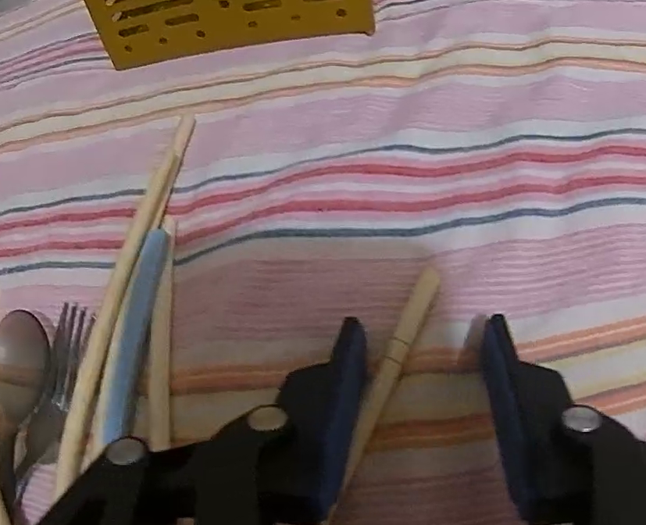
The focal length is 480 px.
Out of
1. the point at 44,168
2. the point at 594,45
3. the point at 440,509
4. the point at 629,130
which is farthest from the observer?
the point at 44,168

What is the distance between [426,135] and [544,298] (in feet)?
0.239

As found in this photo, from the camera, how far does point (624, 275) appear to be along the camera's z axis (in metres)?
0.122

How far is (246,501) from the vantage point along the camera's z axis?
6.6 cm

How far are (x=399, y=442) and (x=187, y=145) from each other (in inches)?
5.42

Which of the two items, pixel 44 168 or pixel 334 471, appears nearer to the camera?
pixel 334 471

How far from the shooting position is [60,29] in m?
0.287

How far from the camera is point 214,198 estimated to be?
0.168m

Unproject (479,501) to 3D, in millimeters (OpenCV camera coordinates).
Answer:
(35, 59, 102)

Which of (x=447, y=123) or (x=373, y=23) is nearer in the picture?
(x=447, y=123)

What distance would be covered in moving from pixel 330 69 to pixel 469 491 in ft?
0.567

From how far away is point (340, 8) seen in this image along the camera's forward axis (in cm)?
20.9

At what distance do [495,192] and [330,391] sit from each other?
8.9 centimetres

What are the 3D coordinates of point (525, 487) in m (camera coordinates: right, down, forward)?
(0.030, 0.037, 0.067)

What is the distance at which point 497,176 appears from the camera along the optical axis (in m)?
0.149

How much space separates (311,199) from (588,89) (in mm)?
119

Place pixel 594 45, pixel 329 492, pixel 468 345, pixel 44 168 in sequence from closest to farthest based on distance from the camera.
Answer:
pixel 329 492
pixel 468 345
pixel 594 45
pixel 44 168

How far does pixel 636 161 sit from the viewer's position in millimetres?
140

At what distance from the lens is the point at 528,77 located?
17.1 cm

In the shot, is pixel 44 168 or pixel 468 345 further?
pixel 44 168

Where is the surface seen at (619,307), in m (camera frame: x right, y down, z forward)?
(0.083, 0.015, 0.118)

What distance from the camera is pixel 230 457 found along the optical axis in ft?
0.246
